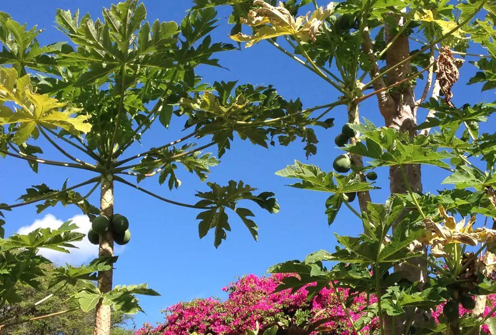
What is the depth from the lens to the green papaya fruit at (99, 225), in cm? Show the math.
Edge pixels: (100, 215), (100, 234)
Actual size parallel to the image plane ≈ 15.1 cm
Size in the image = 234 - 215 = 19 px
Focal length ≈ 500 px
Distance = focal length × actual size / size in the image = 500 × 15.1 / 19 = 397.4 cm
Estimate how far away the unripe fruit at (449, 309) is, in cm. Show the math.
Edge pixels: (450, 300), (450, 320)
Actual size parallel to the image plane ≈ 11.1 cm
Size in the image = 320 - 300 = 20 px
Distance = focal length × actual size / size in the image = 500 × 11.1 / 20 = 277.5 cm
